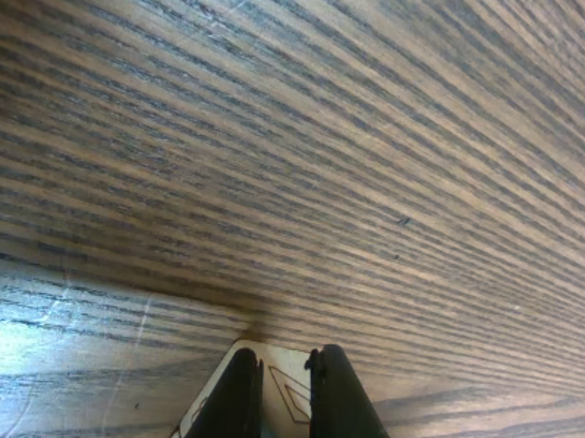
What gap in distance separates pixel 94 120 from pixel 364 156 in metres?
0.052

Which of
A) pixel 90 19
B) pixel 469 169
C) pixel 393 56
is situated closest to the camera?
pixel 90 19

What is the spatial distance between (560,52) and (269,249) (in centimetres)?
7.7

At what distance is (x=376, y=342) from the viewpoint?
13.2 centimetres

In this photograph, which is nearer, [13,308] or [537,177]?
[13,308]

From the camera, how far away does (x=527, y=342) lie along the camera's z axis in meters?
0.168

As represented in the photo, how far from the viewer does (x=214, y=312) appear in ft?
0.339

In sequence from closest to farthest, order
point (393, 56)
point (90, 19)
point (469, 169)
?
point (90, 19) < point (393, 56) < point (469, 169)

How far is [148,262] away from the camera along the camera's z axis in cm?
9.0

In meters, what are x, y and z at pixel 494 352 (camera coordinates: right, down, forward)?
(0.067, 0.044, 0.162)

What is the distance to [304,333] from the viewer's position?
0.119 metres

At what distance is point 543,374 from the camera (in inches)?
7.34

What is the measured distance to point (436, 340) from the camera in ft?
0.473

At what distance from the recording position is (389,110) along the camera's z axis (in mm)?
95

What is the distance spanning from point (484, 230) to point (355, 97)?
59 mm

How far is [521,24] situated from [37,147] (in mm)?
94

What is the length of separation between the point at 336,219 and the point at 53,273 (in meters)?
0.057

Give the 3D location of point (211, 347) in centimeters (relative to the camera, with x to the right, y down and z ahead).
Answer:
(-1.8, 2.9, 10.9)

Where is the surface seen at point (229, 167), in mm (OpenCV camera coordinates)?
(-12, -9, 87)

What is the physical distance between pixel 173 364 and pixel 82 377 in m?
0.019

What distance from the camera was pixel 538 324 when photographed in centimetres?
16.5

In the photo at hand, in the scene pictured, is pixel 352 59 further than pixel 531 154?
No

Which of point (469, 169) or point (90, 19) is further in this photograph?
point (469, 169)
